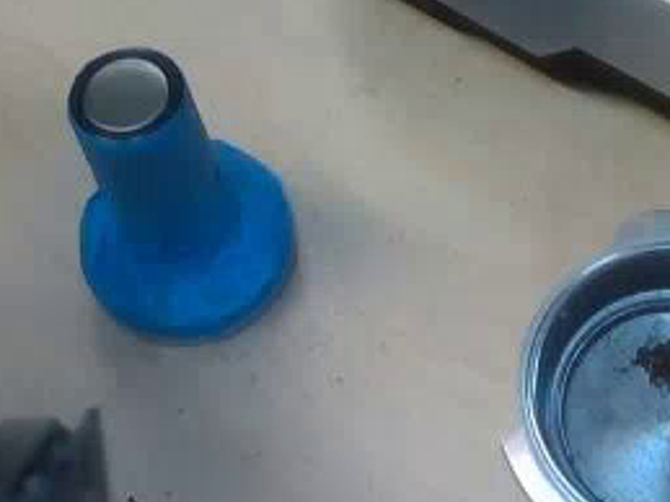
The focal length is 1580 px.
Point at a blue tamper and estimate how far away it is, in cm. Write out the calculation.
Position in the image: (172, 210)
Endpoints: (85, 200), (281, 183)
Apparent size = √((281 - 85)² + (200 - 183)²) = 197 px
Physical size ≈ 4.6 cm
Depth = focal length · physical size / apparent size = 1580 · 4.6 / 197 = 36.9 cm
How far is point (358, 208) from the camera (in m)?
0.385
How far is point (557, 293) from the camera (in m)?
0.292
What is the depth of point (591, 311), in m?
0.299
